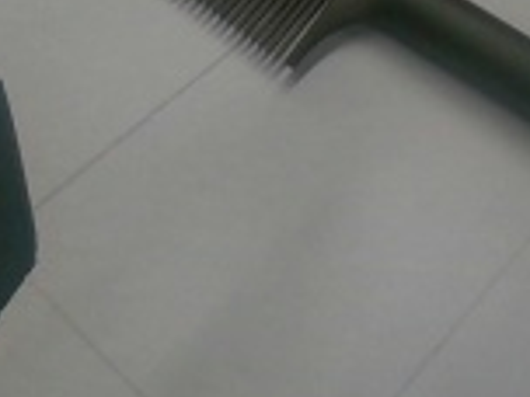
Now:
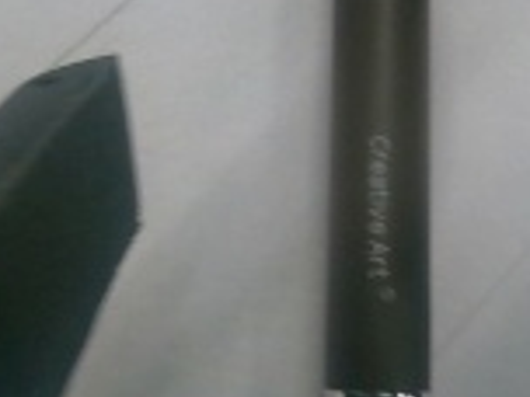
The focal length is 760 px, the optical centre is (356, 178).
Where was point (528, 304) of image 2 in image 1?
out of view
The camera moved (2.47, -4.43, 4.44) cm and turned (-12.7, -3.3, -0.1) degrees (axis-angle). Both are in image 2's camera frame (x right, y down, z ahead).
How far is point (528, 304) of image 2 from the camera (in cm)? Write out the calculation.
In image 1: out of view, so can't triangulate
Depth by eye ~ 15.3 cm
